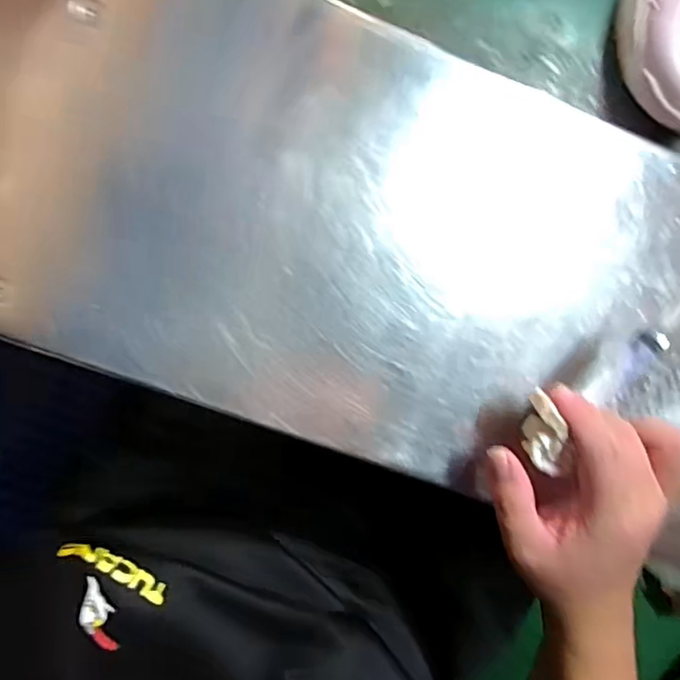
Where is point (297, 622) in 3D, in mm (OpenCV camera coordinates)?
(-23, 158, 320)

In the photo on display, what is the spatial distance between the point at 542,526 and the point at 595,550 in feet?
0.09

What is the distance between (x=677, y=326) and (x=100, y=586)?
1.172ft

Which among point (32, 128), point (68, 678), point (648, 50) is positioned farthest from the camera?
point (32, 128)

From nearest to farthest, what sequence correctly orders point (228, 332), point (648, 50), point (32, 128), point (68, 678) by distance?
point (68, 678) < point (648, 50) < point (32, 128) < point (228, 332)

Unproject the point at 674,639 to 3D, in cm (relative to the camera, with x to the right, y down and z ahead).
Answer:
(73.2, 65.6, 123.8)

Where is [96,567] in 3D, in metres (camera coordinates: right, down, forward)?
(-0.120, 0.113, 0.287)

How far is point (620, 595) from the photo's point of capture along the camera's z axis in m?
0.31

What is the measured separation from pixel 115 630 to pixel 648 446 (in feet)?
0.92

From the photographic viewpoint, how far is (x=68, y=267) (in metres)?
0.43

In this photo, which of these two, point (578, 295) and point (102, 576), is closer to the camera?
point (102, 576)

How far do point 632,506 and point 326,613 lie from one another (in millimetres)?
177

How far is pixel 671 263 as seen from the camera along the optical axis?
355mm

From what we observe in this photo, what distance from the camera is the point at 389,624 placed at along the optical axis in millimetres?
351

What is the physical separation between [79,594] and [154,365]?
21.3cm

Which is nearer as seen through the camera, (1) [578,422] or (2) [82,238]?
(1) [578,422]

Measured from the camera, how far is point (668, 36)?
33.7 cm

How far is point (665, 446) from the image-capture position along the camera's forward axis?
303mm

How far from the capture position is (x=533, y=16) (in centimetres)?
36.8

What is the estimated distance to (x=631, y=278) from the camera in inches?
14.40

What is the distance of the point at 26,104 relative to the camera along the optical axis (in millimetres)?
400

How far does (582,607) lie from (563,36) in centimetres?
34.4

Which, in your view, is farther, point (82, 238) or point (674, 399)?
point (82, 238)
